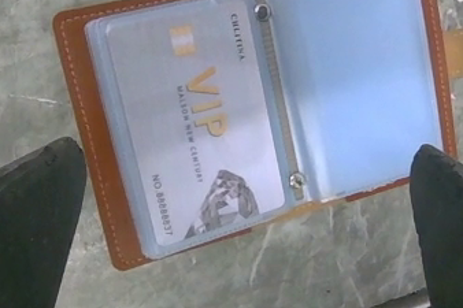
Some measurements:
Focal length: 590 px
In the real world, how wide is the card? roughly 5.5 cm
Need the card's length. roughly 9.0 cm
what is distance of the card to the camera roughly 22.3 cm
